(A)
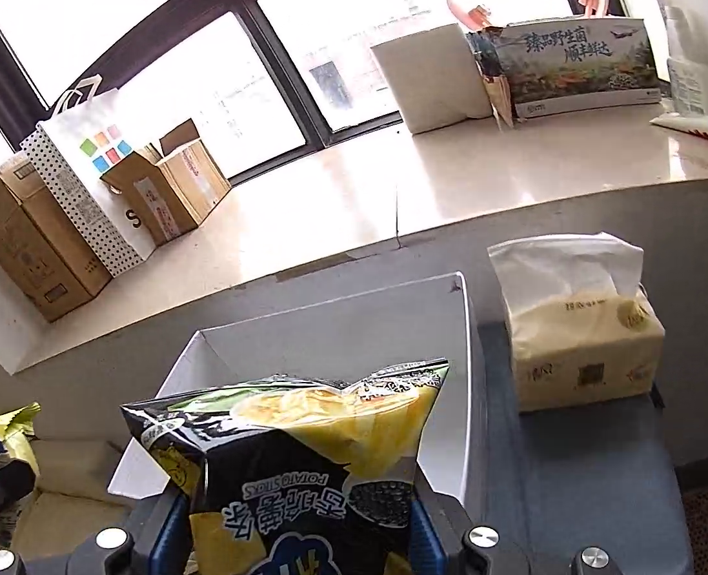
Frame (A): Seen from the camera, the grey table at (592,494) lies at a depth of 9.3 inches.
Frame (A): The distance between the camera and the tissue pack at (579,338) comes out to 10.7 inches.
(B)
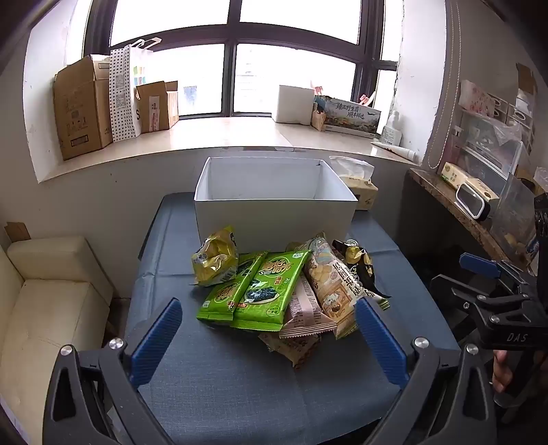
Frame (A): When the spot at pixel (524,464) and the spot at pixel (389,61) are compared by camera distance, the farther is the spot at pixel (389,61).
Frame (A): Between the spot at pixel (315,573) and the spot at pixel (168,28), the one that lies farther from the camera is the spot at pixel (168,28).
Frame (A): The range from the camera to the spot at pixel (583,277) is 10.9 inches.
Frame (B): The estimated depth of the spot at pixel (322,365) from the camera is 9.9 inches.
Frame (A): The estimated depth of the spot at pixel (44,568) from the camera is 1.9 inches.
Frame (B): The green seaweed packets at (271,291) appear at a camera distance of 10.9 inches.
